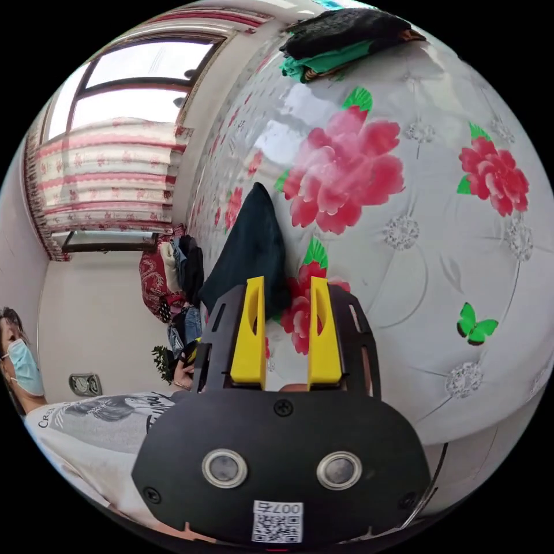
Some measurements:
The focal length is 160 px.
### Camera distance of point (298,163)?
roughly 0.232 m

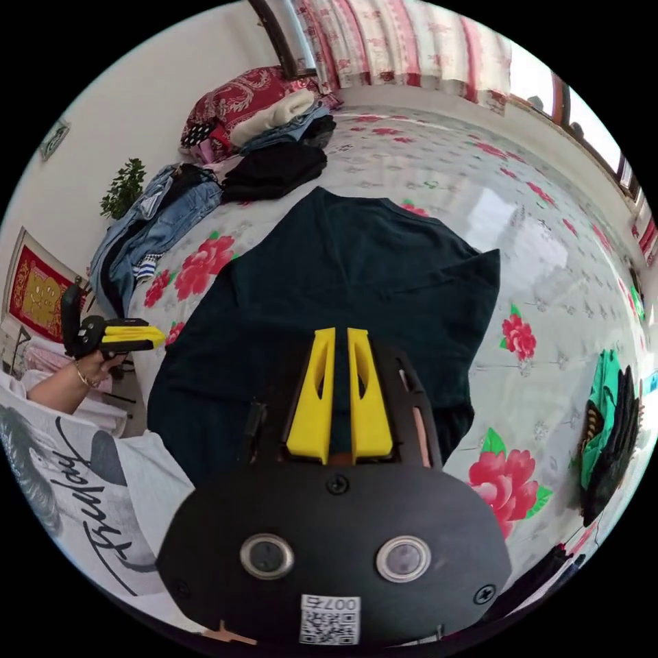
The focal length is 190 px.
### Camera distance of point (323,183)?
roughly 0.442 m

